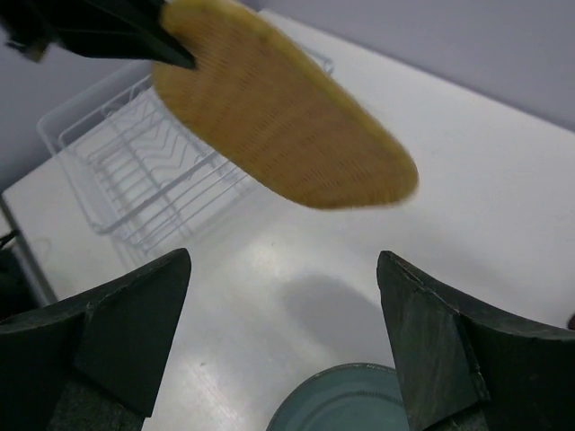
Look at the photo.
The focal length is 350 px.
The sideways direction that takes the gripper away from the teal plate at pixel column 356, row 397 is left.
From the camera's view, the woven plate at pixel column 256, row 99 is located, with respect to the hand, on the left.
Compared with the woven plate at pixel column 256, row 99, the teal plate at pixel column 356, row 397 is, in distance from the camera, farther.
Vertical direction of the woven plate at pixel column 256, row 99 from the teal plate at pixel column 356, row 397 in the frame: up
